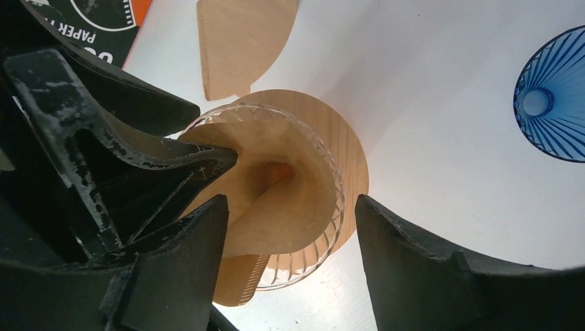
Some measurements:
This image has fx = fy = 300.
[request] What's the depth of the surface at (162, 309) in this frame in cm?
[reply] 7.4
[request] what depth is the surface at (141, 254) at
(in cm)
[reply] 7.6
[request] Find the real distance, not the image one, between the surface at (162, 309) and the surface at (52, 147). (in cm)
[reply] 5.1
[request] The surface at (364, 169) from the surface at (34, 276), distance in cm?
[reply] 16.1
